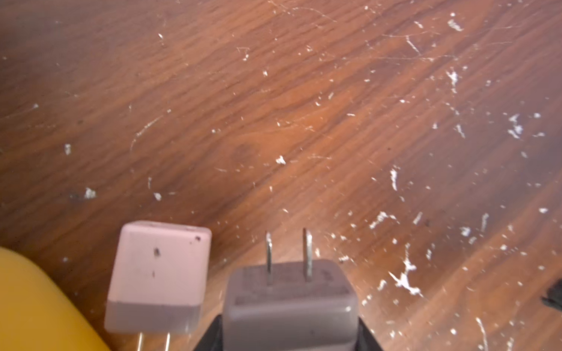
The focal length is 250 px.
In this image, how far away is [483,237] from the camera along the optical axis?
18.9cm

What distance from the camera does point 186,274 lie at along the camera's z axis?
117mm

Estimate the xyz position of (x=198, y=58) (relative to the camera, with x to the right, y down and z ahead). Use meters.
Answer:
(-0.048, -0.063, 0.147)

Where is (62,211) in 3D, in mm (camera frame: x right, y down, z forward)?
(-111, 17, 130)

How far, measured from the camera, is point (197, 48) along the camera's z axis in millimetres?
147

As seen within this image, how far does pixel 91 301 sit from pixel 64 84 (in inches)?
4.16

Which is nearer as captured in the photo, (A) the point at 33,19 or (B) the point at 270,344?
(B) the point at 270,344

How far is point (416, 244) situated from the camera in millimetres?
176

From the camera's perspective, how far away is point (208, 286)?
0.14 m

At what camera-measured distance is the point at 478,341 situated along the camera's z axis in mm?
185

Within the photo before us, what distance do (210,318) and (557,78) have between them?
321 mm

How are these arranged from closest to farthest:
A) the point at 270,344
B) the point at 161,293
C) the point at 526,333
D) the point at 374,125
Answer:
the point at 270,344 → the point at 161,293 → the point at 374,125 → the point at 526,333

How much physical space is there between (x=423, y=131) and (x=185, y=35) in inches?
6.58

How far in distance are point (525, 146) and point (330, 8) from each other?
0.608 ft

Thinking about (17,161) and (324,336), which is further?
(17,161)

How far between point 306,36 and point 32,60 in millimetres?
148

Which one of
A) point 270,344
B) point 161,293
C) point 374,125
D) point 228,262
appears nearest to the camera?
point 270,344

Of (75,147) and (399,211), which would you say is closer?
(75,147)

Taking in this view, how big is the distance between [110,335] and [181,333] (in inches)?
1.72

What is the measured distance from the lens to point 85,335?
0.12m

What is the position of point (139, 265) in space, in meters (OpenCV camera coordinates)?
(-0.062, 0.037, 0.112)

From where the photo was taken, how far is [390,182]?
0.17 meters

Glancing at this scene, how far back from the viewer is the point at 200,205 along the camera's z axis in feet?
0.47
